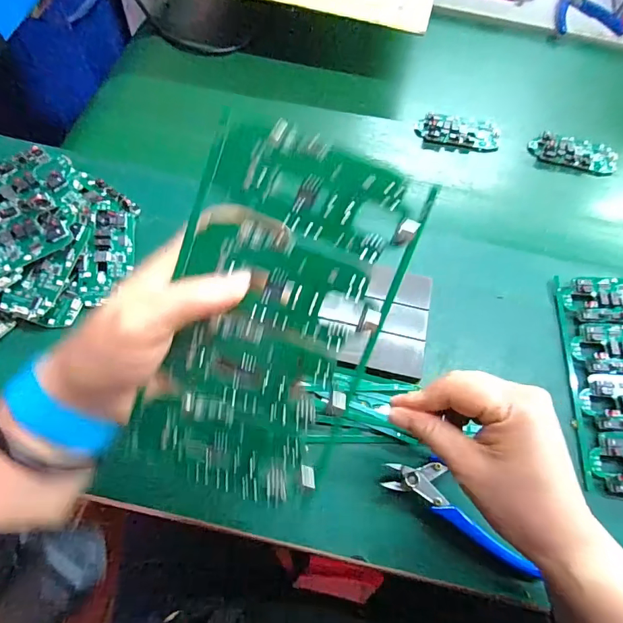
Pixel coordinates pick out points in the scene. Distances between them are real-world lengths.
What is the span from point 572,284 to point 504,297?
68mm

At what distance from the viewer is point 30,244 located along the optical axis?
0.34 meters

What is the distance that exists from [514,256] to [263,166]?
0.31 meters

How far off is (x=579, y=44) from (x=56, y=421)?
749 millimetres

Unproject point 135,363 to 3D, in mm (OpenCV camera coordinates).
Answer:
(-83, 24, 199)

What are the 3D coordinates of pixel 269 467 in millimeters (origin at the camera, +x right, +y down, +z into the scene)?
(-24, 87, 235)

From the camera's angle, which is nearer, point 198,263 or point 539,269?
point 198,263

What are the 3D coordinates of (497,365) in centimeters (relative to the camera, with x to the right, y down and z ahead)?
(16.2, 4.7, 36.7)

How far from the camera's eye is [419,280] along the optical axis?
1.280ft

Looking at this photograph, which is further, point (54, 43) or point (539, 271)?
point (54, 43)

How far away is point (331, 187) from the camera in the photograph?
20.4cm

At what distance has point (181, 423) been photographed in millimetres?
228

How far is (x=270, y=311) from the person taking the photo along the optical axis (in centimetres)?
21.6

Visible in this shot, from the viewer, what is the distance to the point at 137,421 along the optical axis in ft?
0.75

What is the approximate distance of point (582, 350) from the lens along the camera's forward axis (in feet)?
1.23

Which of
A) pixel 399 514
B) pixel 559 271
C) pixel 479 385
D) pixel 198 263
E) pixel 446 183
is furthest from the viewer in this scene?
pixel 446 183

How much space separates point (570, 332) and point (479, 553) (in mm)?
209

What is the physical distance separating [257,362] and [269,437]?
0.04 meters

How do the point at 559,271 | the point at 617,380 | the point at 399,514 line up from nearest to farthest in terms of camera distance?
1. the point at 399,514
2. the point at 617,380
3. the point at 559,271

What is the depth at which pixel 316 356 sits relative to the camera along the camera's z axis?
22.1 cm

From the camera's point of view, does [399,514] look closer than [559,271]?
Yes

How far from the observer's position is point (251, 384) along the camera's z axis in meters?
0.23

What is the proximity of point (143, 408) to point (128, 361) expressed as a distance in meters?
0.04
